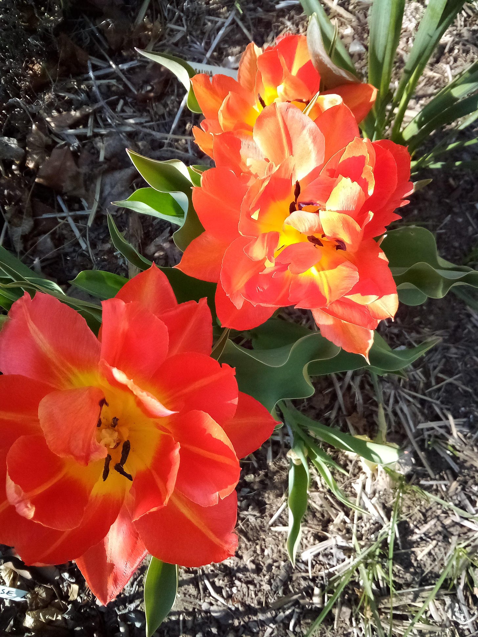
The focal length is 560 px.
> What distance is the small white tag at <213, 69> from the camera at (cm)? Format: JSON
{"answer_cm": 40.6}
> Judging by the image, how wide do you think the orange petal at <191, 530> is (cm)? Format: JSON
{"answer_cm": 4.2}
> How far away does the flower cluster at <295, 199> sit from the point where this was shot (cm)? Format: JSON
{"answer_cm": 27.3}
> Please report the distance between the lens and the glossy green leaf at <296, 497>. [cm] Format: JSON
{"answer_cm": 36.3}
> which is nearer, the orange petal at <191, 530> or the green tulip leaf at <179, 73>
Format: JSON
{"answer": "orange petal"}
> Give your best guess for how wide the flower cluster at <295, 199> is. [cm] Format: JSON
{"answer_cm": 10.0}
